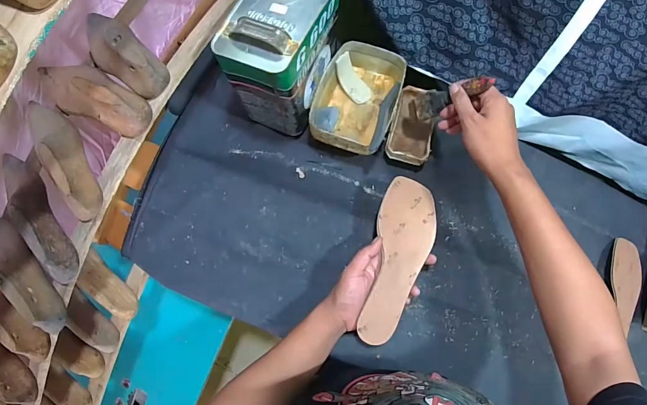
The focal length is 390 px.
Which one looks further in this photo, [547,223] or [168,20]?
[168,20]

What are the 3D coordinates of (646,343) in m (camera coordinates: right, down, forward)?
(0.634, 0.280, 0.530)

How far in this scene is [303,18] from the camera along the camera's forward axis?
0.429 m

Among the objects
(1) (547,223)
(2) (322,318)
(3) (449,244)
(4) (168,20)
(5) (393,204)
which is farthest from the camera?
(4) (168,20)

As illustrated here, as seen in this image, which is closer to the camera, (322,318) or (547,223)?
(547,223)

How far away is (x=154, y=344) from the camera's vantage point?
82.1cm

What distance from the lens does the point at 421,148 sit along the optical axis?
61.6 cm

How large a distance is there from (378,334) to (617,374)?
314mm

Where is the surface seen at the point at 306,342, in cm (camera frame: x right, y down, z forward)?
(-2.5, 17.6, 47.1)

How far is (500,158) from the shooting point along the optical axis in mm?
412

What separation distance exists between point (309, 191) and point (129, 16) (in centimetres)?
42.8

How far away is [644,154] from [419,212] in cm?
66.4

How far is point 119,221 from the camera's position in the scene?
0.621 meters

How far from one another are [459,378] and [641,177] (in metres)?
0.764

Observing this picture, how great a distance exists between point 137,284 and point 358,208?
0.412m

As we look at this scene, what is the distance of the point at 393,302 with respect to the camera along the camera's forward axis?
0.505m

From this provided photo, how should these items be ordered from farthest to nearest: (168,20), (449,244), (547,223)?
(168,20) > (449,244) > (547,223)

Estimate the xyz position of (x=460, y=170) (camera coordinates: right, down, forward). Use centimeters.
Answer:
(23.4, -5.6, 63.7)

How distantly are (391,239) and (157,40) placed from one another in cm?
88.6

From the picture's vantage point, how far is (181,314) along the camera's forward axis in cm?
83.1

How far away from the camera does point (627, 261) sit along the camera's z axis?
0.555 meters

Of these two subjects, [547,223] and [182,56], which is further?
[182,56]

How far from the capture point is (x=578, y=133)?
76.0 centimetres
